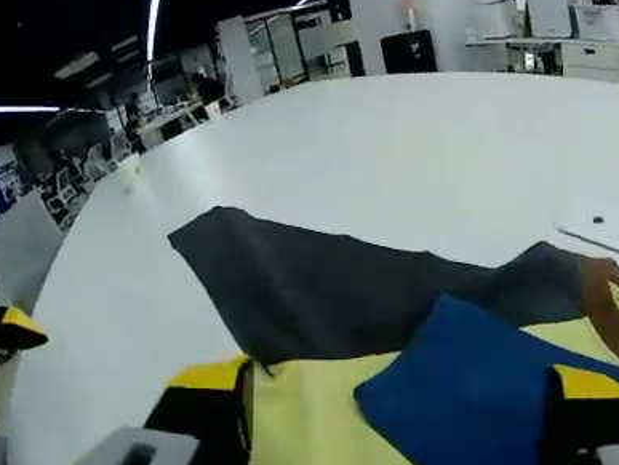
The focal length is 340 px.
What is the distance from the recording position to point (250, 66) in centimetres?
558.4

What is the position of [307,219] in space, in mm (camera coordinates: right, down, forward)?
(-2, -13, 345)

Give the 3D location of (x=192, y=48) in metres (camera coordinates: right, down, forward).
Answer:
(-2.291, -3.169, 5.203)

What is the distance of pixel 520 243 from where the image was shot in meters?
0.21

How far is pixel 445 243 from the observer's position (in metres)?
0.24

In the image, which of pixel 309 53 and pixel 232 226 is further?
pixel 309 53

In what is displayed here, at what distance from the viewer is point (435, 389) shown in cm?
14.1

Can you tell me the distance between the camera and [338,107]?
0.79 meters

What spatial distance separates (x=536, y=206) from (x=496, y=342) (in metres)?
0.15

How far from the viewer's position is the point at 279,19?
17.018 ft

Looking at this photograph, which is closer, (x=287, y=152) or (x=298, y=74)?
(x=287, y=152)

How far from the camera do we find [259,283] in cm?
27.2

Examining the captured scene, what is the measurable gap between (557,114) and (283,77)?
5872 millimetres

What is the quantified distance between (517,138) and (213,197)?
0.44m

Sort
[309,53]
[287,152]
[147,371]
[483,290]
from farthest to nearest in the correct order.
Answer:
[309,53]
[287,152]
[147,371]
[483,290]

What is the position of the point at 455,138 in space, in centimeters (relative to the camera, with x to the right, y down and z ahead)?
(19.4, -12.9, 41.4)

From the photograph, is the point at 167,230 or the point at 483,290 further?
the point at 167,230

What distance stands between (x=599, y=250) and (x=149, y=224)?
21.97 inches

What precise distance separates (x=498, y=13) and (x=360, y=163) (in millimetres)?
2015

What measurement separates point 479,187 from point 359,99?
1.981 feet

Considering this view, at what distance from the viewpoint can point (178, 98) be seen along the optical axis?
5.31 m

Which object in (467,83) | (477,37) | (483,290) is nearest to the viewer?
(483,290)

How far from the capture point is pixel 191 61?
5.29 metres
